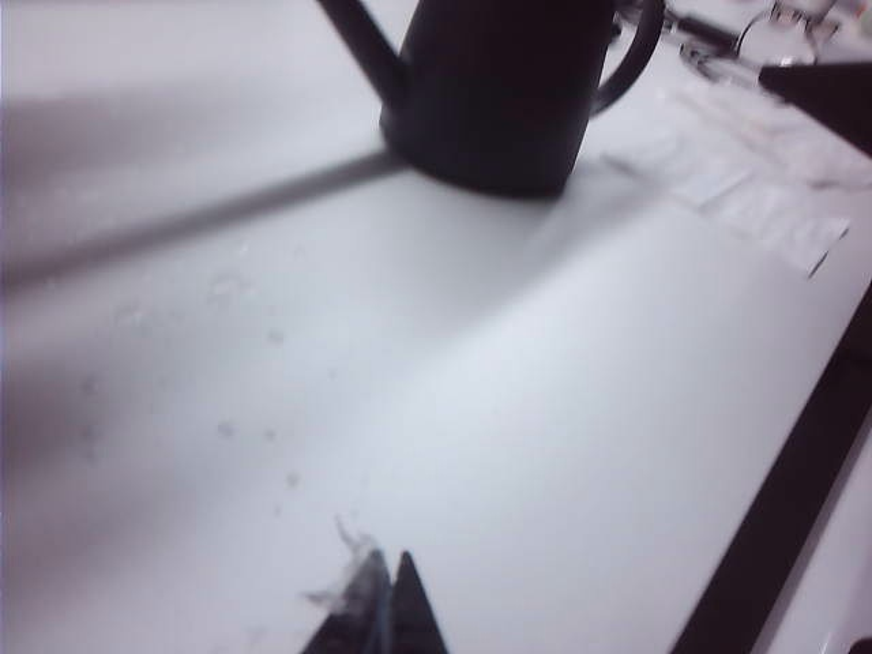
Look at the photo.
> how far in front of the tool tip is the can seen at 497,82, along the approach
[A] 33.1 centimetres
[B] 149.7 centimetres
[C] 70.4 centimetres
[D] 15.6 centimetres
A
> how much further forward from the jaw tips to the dark strip seen at 789,503
[A] 14.1 centimetres
[B] 24.3 centimetres
A
> If I wanted my jaws lined up with the dark strip seen at 789,503, how far would I slide sideways?
[A] 16.0 centimetres to the left
[B] 16.0 centimetres to the right
B
> Which way in the onboard image, up or down, gets the tool pointing at the can seen at 497,82?
[A] down
[B] up
B
